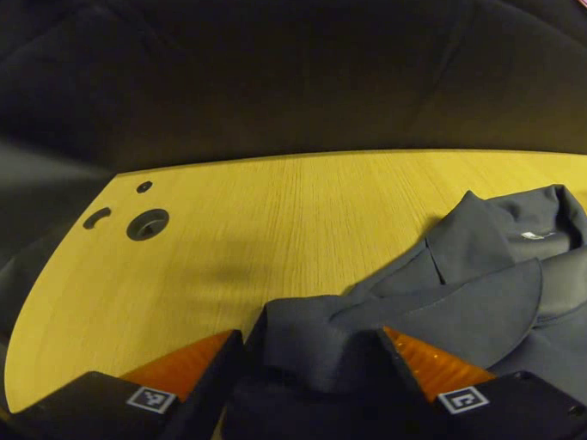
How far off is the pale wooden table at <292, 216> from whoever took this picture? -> roughly 26.6 centimetres
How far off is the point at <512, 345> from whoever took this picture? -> roughly 12.1 centimetres
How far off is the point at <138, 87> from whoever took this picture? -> roughly 22.5 centimetres
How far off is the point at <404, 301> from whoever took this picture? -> roughly 16.3 centimetres
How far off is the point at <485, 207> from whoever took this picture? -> roughly 21.3 centimetres
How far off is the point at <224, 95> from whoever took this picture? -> roughly 25.1 centimetres
